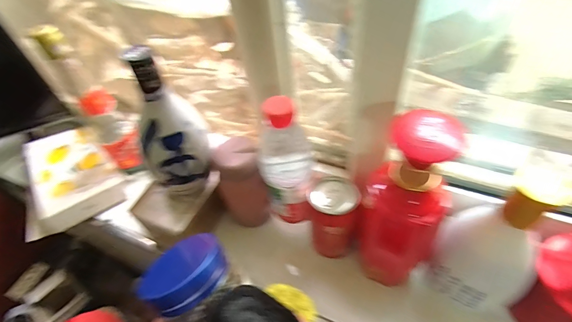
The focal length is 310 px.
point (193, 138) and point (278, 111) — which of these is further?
point (193, 138)

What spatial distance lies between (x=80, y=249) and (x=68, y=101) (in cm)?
33.8

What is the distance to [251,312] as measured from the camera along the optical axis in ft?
0.68

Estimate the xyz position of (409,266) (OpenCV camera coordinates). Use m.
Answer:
(0.138, 0.118, 0.348)

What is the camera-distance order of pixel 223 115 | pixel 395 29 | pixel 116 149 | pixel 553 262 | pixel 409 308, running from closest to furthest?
pixel 553 262 → pixel 409 308 → pixel 116 149 → pixel 223 115 → pixel 395 29

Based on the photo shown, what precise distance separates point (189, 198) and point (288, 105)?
0.21 metres

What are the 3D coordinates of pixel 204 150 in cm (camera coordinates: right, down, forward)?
(-10.1, -1.3, 38.3)

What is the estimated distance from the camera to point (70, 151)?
1.854 ft

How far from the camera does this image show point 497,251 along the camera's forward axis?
0.954 feet

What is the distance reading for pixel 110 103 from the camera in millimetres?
467

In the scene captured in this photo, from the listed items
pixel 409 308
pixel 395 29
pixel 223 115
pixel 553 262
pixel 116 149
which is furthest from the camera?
pixel 395 29

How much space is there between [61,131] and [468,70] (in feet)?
7.34

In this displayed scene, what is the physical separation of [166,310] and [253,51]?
26.3cm

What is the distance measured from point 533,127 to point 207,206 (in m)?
0.62

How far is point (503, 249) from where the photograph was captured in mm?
287

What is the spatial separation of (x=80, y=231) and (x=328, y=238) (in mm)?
603

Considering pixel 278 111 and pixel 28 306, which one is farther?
pixel 28 306

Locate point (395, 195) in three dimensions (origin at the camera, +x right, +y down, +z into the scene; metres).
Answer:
(0.103, 0.033, 0.294)

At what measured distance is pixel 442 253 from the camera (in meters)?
0.33

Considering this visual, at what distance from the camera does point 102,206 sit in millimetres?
513

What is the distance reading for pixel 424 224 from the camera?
0.926 ft

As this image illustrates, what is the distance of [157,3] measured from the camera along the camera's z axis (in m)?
0.75

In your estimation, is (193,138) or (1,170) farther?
(1,170)
